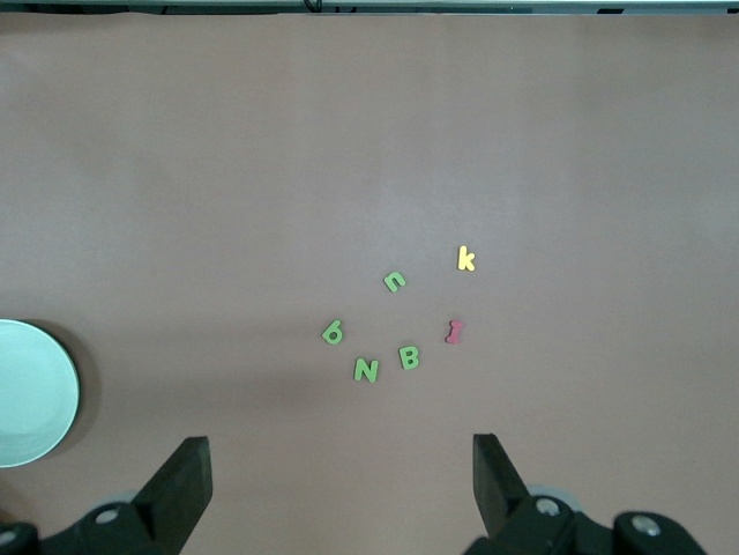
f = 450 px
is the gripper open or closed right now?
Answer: it's open
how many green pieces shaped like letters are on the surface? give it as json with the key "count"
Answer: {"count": 4}
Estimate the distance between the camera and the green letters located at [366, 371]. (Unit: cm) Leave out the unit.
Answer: 63.0
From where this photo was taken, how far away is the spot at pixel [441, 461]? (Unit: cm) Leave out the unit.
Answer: 64.2
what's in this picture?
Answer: a few small colorful letters are scattered on a plain beige-brown surface, with a pale mint round plate at the left edge and black gripper parts at the bottom.
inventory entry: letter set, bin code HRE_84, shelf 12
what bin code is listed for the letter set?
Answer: the bin code is HRE_84.
